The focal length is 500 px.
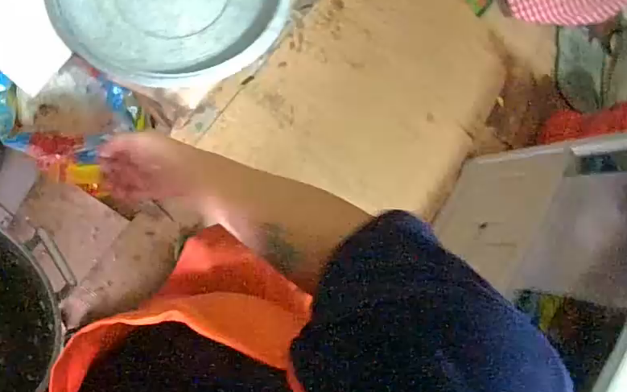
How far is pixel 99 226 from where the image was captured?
1.046 meters

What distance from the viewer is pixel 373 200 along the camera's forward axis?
4.528 feet

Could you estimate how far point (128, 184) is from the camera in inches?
20.51

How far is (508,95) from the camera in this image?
1466mm

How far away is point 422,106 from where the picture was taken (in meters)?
1.361

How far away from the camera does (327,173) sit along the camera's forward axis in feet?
4.325

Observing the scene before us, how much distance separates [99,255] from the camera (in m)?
1.030

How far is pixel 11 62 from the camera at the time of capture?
46.9cm

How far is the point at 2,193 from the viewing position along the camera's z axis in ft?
3.194
